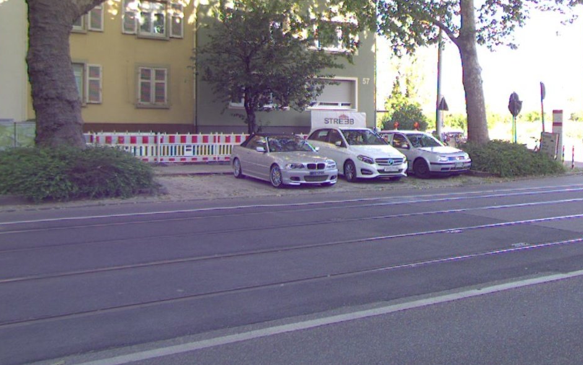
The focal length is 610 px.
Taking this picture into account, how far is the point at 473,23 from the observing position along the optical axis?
72.5 ft

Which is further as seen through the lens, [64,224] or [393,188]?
[393,188]

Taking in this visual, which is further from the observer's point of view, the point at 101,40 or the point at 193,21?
the point at 193,21

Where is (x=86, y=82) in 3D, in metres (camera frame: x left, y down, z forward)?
(8.48, -4.08, 26.09)

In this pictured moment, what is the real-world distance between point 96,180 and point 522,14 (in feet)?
63.7

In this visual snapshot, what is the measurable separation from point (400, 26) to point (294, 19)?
560cm

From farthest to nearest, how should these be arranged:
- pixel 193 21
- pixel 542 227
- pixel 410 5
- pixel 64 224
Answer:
1. pixel 193 21
2. pixel 410 5
3. pixel 64 224
4. pixel 542 227

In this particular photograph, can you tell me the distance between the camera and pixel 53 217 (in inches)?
385

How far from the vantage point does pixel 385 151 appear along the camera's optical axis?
1744 cm

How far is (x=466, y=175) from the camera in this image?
61.2 ft

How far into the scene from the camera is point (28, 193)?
42.6 ft

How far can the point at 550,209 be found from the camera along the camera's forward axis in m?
10.2

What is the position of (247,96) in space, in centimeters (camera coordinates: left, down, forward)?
(186, -351, 2606)

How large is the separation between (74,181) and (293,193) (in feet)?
15.4

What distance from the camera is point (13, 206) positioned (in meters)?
12.2

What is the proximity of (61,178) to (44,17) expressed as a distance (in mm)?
3722

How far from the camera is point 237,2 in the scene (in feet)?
85.1

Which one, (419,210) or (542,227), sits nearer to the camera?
(542,227)

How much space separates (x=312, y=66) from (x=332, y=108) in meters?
4.72

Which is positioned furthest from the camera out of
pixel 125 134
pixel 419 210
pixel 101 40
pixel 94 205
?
pixel 101 40

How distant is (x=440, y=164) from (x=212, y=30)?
45.3 feet

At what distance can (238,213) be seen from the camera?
33.2 ft

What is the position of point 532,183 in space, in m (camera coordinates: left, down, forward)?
(-6.19, 0.03, 15.23)
